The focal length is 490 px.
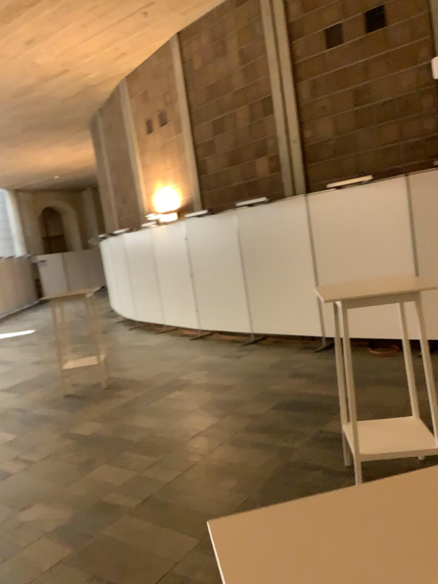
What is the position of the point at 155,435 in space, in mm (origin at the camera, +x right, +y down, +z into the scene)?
(-518, 1238, 4043)

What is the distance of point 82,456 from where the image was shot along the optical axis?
385cm

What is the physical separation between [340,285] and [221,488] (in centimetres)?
147

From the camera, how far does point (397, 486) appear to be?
721 mm

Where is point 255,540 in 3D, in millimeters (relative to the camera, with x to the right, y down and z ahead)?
(49, 330, 635)

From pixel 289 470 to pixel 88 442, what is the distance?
1802 mm

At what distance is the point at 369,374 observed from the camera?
188 inches

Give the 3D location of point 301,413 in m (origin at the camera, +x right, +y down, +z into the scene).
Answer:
(0.69, 1.06, 4.09)

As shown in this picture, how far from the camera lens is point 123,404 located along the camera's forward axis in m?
4.94

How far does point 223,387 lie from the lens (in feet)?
16.4

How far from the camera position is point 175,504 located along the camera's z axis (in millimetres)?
2963

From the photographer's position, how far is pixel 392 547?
23.3 inches

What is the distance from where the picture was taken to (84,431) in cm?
437

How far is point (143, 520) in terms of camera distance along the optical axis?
9.30 ft

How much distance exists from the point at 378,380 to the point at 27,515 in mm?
3094

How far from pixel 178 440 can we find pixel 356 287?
196cm
